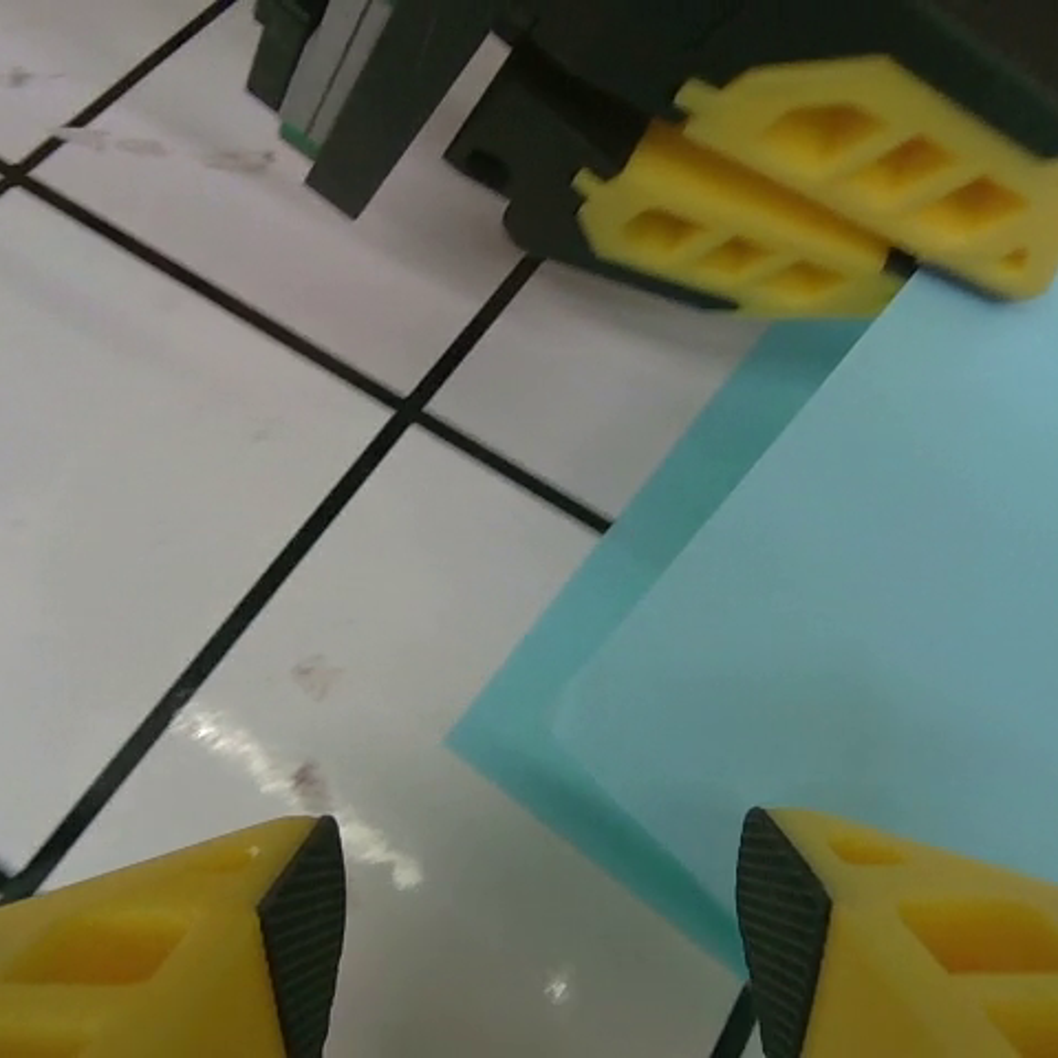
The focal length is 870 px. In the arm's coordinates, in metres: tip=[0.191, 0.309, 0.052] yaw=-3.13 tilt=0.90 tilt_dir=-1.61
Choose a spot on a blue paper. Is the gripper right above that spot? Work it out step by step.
Blue paper: at (924, 633)
Spot straight below the gripper: (526, 885)
Gap right in the picture ≈ 0.051 m
Gap up in the picture ≈ 0.028 m
Picture right, in the arm's axes = (cos(yaw), sin(yaw)) = (cos(-3.13), sin(-3.13)) = (-1.000, -0.012)
Picture up, in the arm's axes = (-sin(yaw), cos(yaw)) = (0.012, -1.000)
Move = gap right × picture right + gap up × picture up = 0.051 × (-1.000, -0.012) + 0.028 × (0.012, -1.000) = (-0.051, -0.029) m
Target = tip + move = (0.191, 0.309) + (-0.051, -0.029) = (0.140, 0.280) m
Distance to move = √((-0.051)² + (-0.029)²) = 0.059 m
Lined up (within 0.02 m)? 0.059 ≥ 0.02, so no
